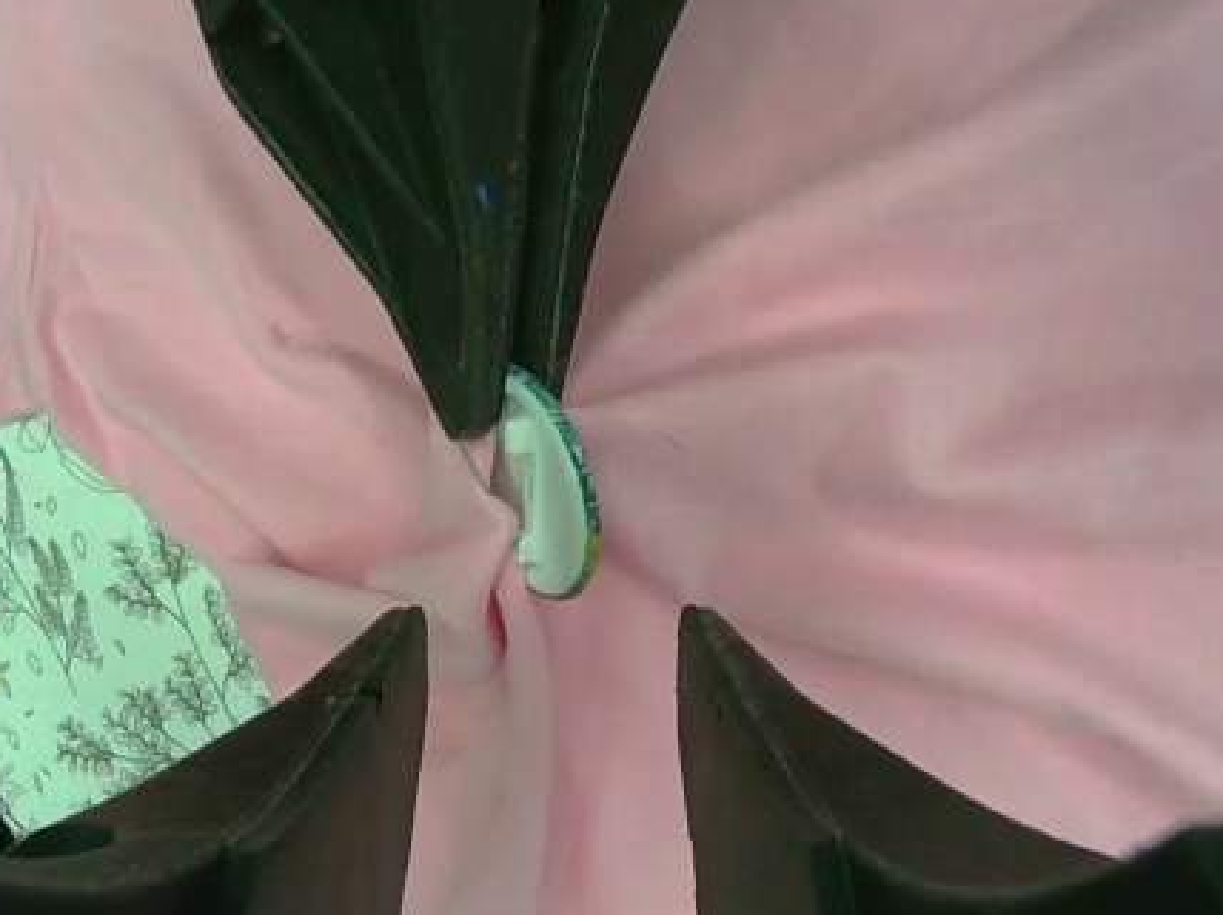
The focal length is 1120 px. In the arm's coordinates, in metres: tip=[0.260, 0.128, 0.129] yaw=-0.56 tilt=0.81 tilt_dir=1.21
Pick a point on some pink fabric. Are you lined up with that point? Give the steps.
Pink fabric: pixel (1024, 349)
Where the gripper would land, going straight down: (648, 536)
Offset right in the image ≈ 0.080 m
Offset up in the image ≈ 0.040 m
Image right, in the arm's axes = (cos(yaw), sin(yaw)) = (cos(-0.56), sin(-0.56)) = (0.847, -0.531)
Image up, in the arm's axes = (-sin(yaw), cos(yaw)) = (0.531, 0.847)
Move = offset right × image right + offset up × image up = 0.080 × (0.847, -0.531) + 0.040 × (0.531, 0.847) = (0.089, -0.009) m
New position = tip + move = (0.260, 0.128) + (0.089, -0.009) = (0.349, 0.119) m
Length of the move = √(0.089² + (-0.009)²) = 0.089 m
Lined up (within 0.02 m)? 0.089 ≥ 0.02, so no
